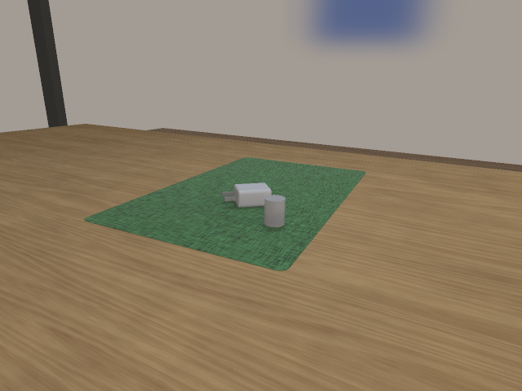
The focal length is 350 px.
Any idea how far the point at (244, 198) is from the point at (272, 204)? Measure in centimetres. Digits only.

7

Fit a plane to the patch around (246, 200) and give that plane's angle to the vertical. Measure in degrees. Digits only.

1

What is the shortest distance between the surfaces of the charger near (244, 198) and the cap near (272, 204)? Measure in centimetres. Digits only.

4

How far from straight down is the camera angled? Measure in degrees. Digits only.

72

